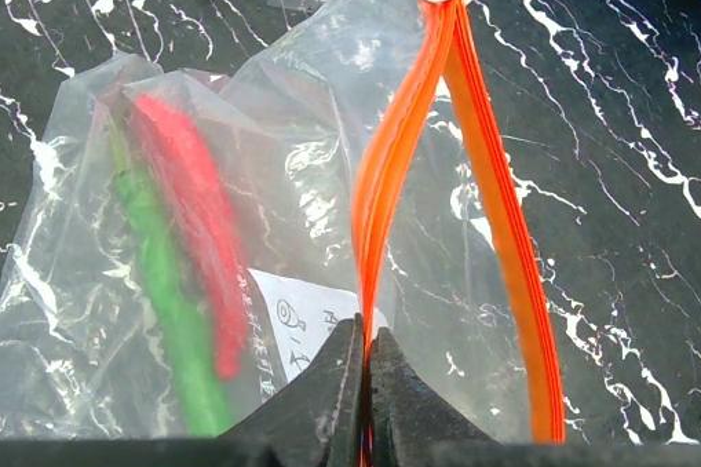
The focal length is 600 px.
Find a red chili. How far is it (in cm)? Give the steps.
Position in the image: (183, 165)
Endpoints: (159, 101), (243, 347)
Size in pixels = sqrt((243 - 159)^2 + (347 - 101)^2) = 260 px
Real size: about 14.2 cm
Distance from the camera = focal length * real size / size in pixels = 600 * 14.2 / 260 = 32.8 cm
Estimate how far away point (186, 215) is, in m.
0.32
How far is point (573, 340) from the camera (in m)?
0.36
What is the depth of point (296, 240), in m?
0.32
